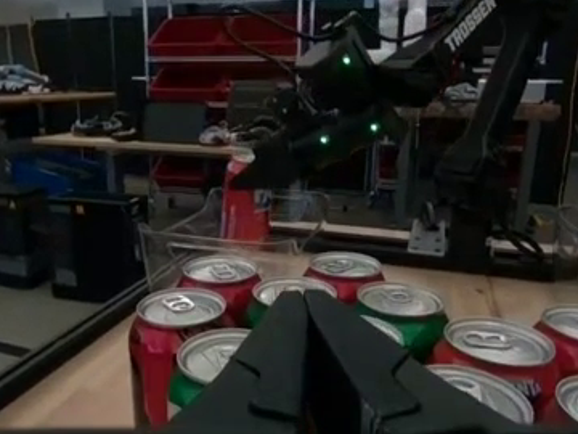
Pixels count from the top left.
Can you tell how far the spot at pixel (x=525, y=286) is from the camera?
A: 2.5 m B: 0.7 m C: 1.1 m D: 1.6 m
Answer: B
i need the depth for the spot at pixel (x=109, y=44)
A: 4.3 m B: 6.7 m
Answer: A
How much depth separates the spot at pixel (x=390, y=311) from the spot at pixel (x=32, y=309)?
A: 7.2 m B: 4.0 m C: 12.7 m D: 2.3 m
Answer: D
